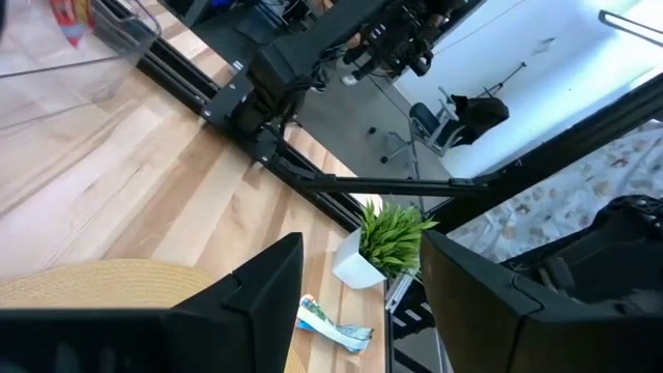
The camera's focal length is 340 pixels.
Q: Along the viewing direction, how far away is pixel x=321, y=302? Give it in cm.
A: around 47.9 centimeters
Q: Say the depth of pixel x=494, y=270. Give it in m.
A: around 0.076 meters
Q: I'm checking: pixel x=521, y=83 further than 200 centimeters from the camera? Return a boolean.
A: true
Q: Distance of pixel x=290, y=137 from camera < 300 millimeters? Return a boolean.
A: false
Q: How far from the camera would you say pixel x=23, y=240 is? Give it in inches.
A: around 10.9 inches
